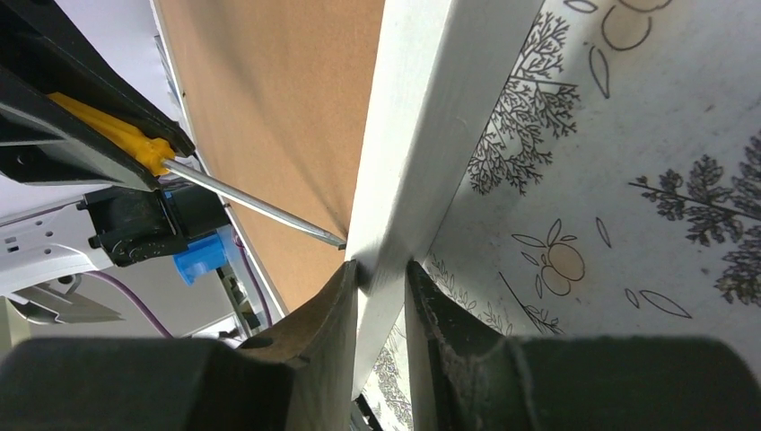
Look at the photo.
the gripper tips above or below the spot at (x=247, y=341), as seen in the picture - Above.
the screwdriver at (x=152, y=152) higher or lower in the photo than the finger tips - Higher.
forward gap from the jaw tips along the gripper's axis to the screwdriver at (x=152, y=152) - 4.5 cm.
